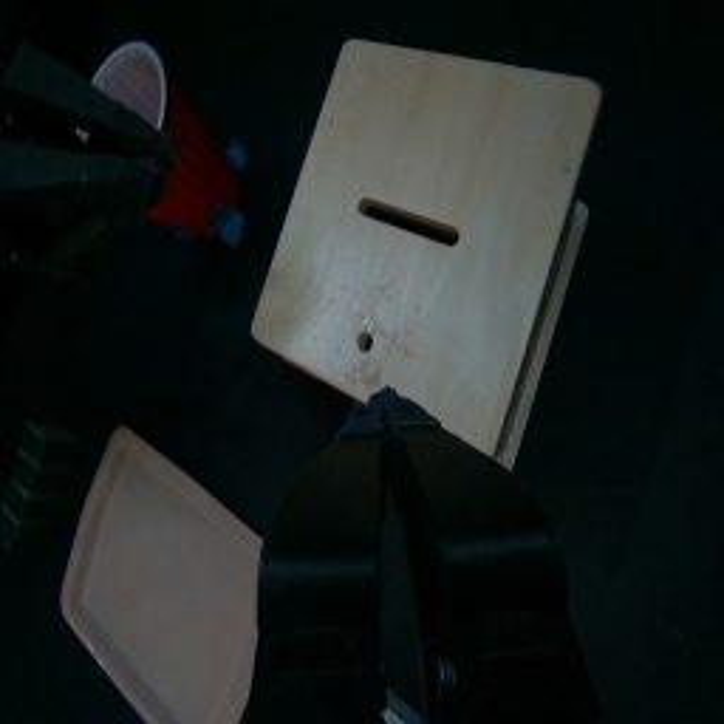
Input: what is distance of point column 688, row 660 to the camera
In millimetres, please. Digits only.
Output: 234
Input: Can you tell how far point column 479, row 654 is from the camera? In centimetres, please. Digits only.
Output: 7
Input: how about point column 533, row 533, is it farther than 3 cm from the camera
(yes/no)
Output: yes
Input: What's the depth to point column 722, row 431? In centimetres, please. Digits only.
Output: 24
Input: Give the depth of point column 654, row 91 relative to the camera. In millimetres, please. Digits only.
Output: 285
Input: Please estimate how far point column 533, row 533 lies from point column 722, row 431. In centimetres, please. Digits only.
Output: 24
